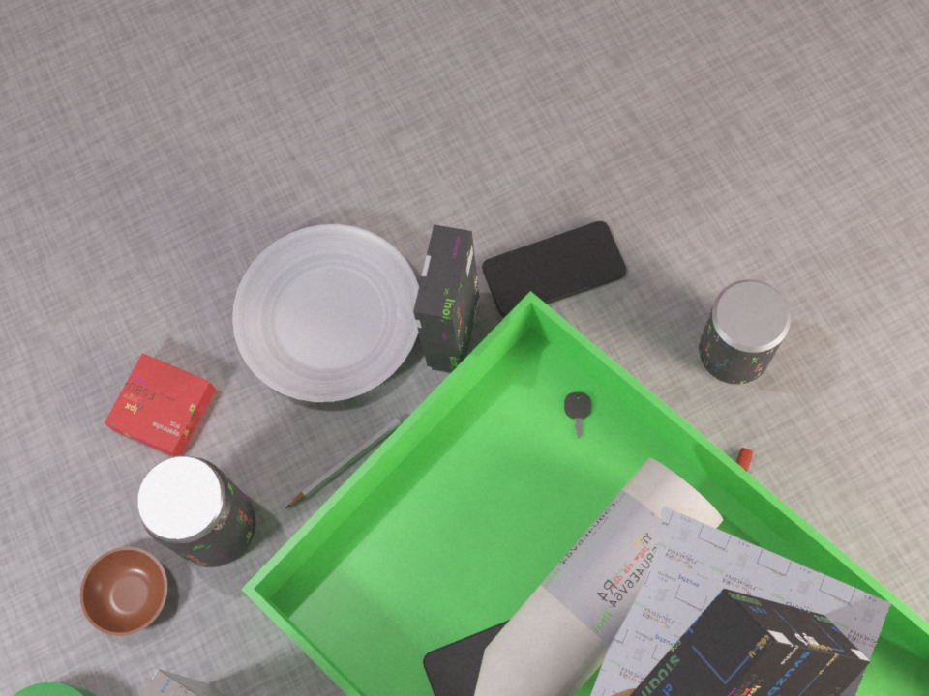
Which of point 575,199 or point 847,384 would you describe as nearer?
point 847,384

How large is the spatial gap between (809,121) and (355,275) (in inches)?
20.68

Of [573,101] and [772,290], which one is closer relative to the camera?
[772,290]

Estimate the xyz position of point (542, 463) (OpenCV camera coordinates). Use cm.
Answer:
(7.8, 11.6, 125.5)

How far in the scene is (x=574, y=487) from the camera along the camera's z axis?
1246 mm

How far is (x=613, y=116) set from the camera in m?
1.383

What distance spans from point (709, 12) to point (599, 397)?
0.479m

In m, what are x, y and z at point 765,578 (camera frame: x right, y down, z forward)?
(0.255, 0.196, 1.056)

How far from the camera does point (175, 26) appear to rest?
1451 mm

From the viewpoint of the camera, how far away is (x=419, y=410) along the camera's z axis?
1.205 metres

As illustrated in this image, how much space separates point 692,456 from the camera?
48.51 inches

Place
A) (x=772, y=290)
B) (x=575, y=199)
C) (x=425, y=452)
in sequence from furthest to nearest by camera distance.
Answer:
(x=575, y=199), (x=425, y=452), (x=772, y=290)

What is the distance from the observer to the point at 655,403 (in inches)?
47.05

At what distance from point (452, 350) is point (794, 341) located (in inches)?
14.13

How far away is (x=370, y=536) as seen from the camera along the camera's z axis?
1.240 m

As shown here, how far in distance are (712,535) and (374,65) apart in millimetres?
670

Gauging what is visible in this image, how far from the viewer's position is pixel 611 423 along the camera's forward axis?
4.151 ft
